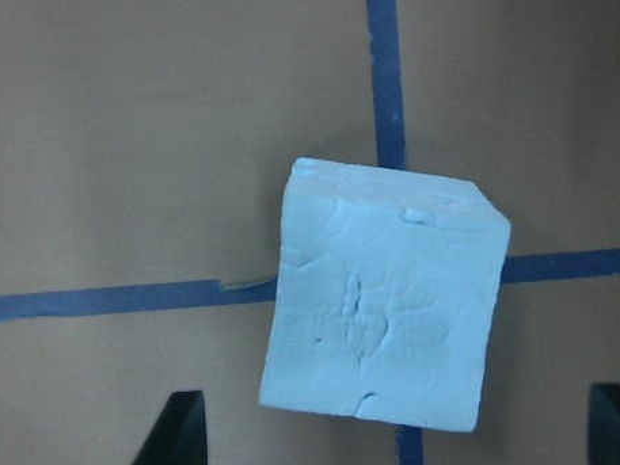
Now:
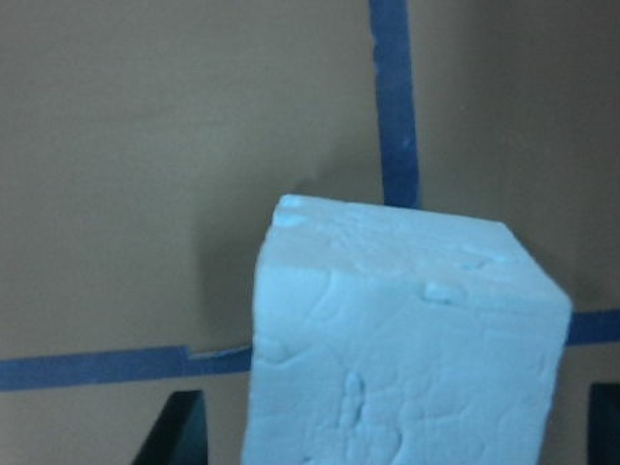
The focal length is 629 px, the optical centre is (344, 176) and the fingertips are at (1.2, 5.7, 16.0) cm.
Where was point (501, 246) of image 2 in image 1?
[466, 193]
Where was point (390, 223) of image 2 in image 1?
[381, 177]
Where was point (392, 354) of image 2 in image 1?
[381, 260]
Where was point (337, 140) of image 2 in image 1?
[340, 114]
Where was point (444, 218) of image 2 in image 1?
[424, 177]
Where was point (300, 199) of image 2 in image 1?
[312, 161]
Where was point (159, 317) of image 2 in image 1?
[197, 257]
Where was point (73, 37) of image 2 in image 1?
[135, 31]
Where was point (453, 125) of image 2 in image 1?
[433, 104]
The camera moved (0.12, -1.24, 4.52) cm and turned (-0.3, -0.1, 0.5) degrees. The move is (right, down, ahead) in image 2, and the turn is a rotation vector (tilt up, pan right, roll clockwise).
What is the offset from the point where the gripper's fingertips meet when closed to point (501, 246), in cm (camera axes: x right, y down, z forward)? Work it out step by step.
Match in image 1: (466, 193)
Lens distortion: small
Without the rotation = (466, 193) rotated by (0.3, 0.1, -0.5) degrees = (467, 189)
Shift in y = 189 - 246 = -57 px
Pixels from centre = 189 - 176 = 13 px
Depth = (focal length · move down - pixels from centre · move ahead) / shift = (629 · (-1.24) - 13 · 4.52) / (-57) = (-779.96 - 58.76) / (-57) = -838.72 / (-57) = 14.7 cm
Right of the camera = (x - centre x) · depth / focal length = (501 - 344) · 14.7 / 629 = 3.7 cm
Down from the camera = (y - centre y) · depth / focal length = (246 - 176) · 14.7 / 629 = 1.6 cm
Offset = (right, down, depth) - fingertips = (3.7, 1.6, 14.7) - (1.2, 5.7, 16.0) = (2.5, -4.1, -1.3) cm
Between the fingers? no
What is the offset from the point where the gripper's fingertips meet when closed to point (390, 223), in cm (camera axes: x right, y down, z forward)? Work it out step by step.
Match in image 1: (381, 177)
Lens distortion: small
Without the rotation = (381, 177) rotated by (0.3, 0.1, -0.5) degrees = (382, 173)
Shift in y = 173 - 223 = -50 px
Pixels from centre = 173 - 176 = -3 px
Depth = (focal length · move down - pixels from centre · move ahead) / shift = (629 · (-1.24) - (-3) · 4.52) / (-50) = (-779.96 - (-13.56)) / (-50) = -766.4 / (-50) = 15.3 cm
Right of the camera = (x - centre x) · depth / focal length = (390 - 344) · 15.3 / 629 = 1.1 cm
Down from the camera = (y - centre y) · depth / focal length = (223 - 176) · 15.3 / 629 = 1.1 cm
Offset = (right, down, depth) - fingertips = (1.1, 1.1, 15.3) - (1.2, 5.7, 16.0) = (-0.1, -4.6, -0.7) cm
Between the fingers? no
